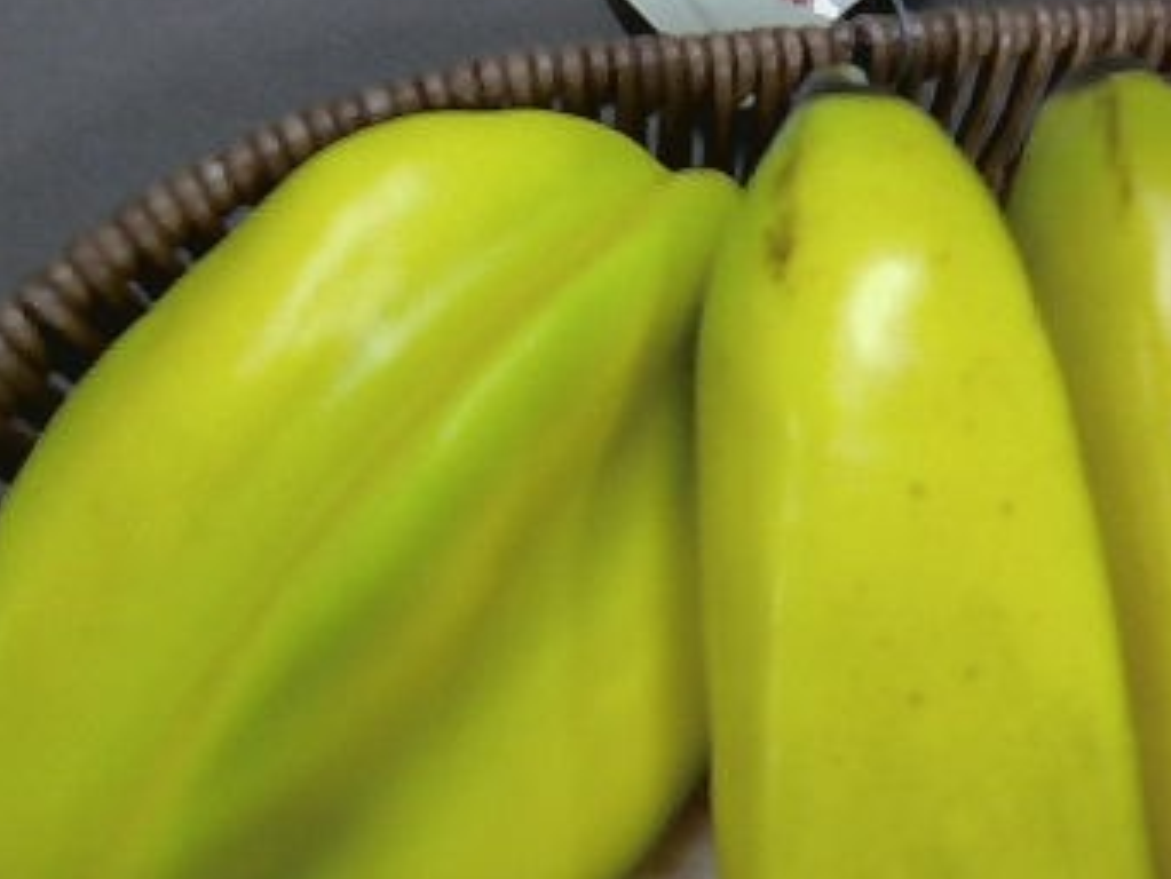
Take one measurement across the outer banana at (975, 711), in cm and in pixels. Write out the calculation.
Actual size ≈ 3.3 cm
Edges: (711, 727), (1126, 702)
Size in pixels = √((1126 − 711)² + (727 − 702)²) = 416 px
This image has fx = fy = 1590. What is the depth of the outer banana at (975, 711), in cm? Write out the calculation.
Depth = focal length × actual size / size in pixels = 1590 × 3.3 / 416 = 12.6 cm
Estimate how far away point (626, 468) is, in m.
0.152
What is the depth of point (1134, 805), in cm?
12.5
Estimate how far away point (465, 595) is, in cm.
14.4
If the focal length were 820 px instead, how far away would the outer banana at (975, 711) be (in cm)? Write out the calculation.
Depth = focal length × actual size / size in pixels = 820 × 3.3 / 416 = 6.5 cm
